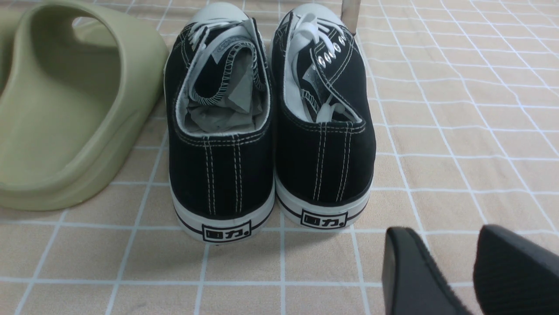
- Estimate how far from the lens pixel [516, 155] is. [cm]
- 34.3 cm
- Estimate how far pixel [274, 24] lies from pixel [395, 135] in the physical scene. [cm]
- 23.8 cm
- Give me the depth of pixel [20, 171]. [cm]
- 27.8 cm
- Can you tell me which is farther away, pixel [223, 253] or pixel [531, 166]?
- pixel [531, 166]
